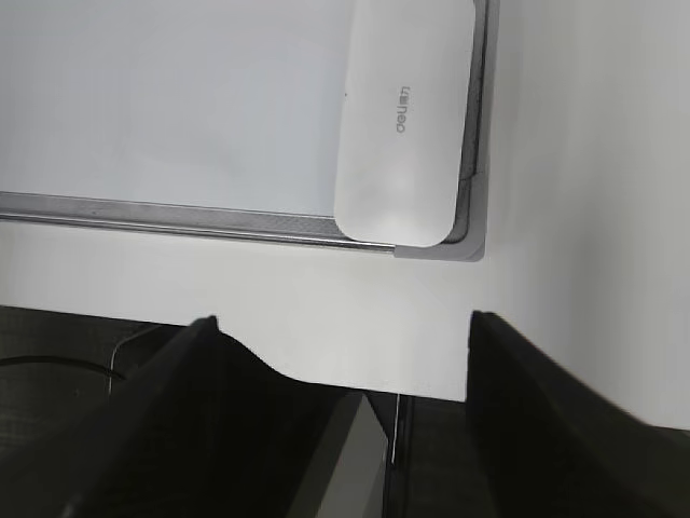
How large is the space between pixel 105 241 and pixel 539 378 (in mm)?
307

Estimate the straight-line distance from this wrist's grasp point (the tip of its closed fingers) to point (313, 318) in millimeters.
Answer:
194

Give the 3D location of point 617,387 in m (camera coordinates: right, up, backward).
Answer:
(0.145, -0.080, -0.286)

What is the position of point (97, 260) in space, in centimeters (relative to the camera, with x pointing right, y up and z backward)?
(-15.7, -1.3, -33.4)

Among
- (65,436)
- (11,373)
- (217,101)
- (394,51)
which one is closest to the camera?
(65,436)

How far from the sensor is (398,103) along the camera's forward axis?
274 mm

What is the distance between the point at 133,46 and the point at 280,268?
165 mm

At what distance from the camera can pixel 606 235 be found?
288mm

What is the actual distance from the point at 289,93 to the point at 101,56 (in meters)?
0.124

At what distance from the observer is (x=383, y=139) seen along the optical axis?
0.274m

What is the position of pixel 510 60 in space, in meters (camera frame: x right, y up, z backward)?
(0.092, 0.100, -0.300)

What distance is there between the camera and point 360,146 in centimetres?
27.8

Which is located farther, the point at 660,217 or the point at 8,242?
the point at 8,242

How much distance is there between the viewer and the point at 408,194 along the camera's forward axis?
27.0 centimetres

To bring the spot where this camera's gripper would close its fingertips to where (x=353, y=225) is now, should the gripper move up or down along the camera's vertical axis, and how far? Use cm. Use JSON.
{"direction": "up", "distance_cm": 3.3}

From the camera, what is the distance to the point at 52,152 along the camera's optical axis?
33.4cm

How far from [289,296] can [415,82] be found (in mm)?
141

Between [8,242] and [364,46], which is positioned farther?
[8,242]

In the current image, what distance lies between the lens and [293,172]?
0.309 metres

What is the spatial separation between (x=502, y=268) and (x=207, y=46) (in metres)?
0.218

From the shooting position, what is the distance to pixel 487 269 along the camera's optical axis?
29.8cm

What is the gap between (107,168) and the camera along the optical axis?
328mm

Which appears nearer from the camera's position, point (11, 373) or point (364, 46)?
point (364, 46)

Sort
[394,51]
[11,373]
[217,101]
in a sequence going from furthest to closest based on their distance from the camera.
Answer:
1. [11,373]
2. [217,101]
3. [394,51]

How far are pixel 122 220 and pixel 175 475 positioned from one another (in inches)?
10.24

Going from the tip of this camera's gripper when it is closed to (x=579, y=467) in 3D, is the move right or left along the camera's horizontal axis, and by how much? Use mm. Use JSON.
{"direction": "right", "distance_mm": 31}

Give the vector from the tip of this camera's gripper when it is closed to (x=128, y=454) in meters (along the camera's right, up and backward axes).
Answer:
(-0.028, -0.003, 0.050)
